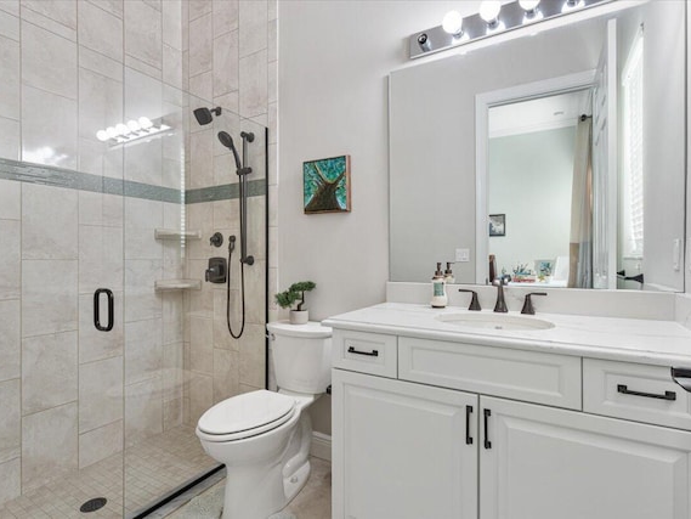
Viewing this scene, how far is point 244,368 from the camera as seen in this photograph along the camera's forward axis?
7.54ft

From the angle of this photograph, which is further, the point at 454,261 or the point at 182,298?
the point at 182,298

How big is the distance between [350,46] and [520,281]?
60.1 inches

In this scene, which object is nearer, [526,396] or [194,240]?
[526,396]

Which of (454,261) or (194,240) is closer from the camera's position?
(454,261)

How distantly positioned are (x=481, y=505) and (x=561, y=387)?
465mm

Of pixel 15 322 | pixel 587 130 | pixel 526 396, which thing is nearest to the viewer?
pixel 526 396

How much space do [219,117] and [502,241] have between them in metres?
1.74

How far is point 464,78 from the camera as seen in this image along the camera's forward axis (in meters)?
1.71

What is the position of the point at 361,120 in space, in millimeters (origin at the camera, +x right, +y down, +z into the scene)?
(88, -750, 1990)

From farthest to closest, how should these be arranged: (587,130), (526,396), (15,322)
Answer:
(15,322) → (587,130) → (526,396)

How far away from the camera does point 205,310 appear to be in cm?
226

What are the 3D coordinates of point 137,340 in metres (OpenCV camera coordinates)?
(-1.17, 0.46, 2.11)

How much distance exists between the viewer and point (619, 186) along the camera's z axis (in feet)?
4.64

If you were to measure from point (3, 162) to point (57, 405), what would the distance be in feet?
4.07

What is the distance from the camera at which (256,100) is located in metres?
2.38

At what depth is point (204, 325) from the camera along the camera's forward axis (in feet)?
7.43

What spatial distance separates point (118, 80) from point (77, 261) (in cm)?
115

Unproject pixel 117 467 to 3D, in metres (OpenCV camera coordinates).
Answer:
(-1.17, 1.06, 1.93)

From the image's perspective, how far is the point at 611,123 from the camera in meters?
1.41

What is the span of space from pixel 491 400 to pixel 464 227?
831mm

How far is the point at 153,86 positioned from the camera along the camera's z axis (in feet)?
7.11

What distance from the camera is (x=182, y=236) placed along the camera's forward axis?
2167 mm
